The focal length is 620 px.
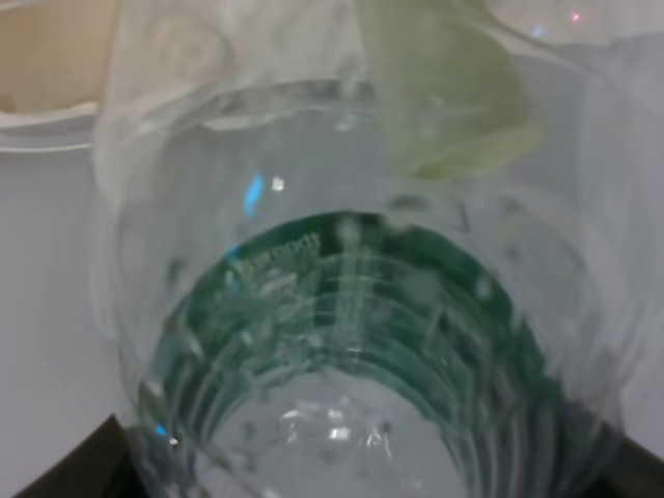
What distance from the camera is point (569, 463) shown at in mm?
91

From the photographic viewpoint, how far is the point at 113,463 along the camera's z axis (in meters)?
0.083

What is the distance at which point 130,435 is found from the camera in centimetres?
8.9

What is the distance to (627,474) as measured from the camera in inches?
3.18

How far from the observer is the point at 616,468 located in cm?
8.2

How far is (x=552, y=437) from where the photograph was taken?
0.316 ft

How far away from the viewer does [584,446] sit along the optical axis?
89 millimetres
